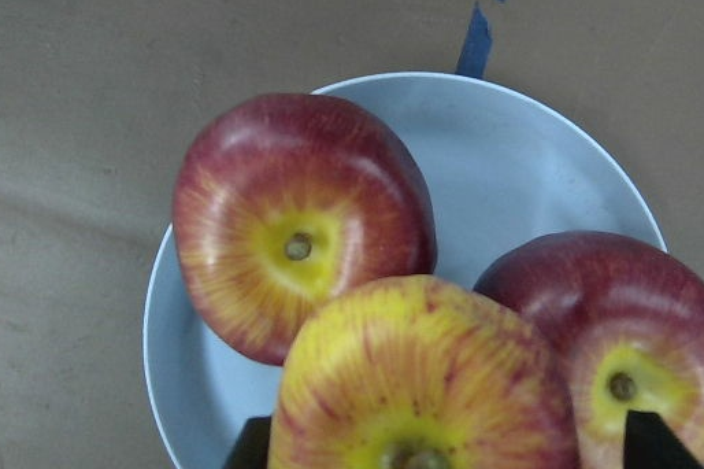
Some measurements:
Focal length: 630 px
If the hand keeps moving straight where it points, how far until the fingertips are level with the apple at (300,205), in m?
0.007 metres.
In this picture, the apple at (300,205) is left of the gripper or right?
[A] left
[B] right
A
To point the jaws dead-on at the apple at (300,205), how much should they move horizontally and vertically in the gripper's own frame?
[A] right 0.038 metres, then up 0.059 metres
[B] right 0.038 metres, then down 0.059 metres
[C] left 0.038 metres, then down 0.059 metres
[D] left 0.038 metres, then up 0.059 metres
D
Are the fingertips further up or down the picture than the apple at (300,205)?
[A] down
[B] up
A
